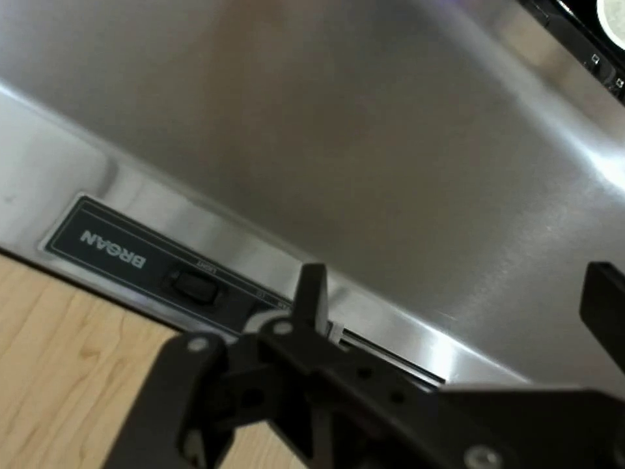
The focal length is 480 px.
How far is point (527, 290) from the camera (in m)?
0.27
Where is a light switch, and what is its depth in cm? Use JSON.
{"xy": [195, 287], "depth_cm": 24.1}
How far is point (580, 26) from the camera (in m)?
0.89
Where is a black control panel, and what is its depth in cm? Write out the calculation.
Position in the image: (155, 260)
Edge pixels: (154, 299), (179, 244)
Span in the image = √((179 - 154)² + (299 - 244)²) = 60 px
Physical span ≈ 3.0 cm
Depth = focal length × physical span / span in the image = 480 × 3.0 / 60 = 24.0 cm
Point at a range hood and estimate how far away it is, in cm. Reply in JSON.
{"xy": [372, 163], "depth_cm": 22.1}
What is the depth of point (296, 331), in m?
0.11
